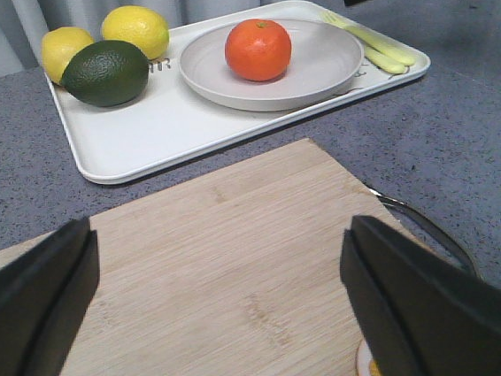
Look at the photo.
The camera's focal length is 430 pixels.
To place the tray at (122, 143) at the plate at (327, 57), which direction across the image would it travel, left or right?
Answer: right
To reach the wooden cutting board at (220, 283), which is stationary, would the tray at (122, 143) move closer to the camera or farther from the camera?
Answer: closer
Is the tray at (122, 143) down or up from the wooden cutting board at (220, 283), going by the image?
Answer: up
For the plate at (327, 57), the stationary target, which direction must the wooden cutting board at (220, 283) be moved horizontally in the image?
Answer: right
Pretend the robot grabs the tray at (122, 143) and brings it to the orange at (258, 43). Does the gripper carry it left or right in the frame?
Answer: right
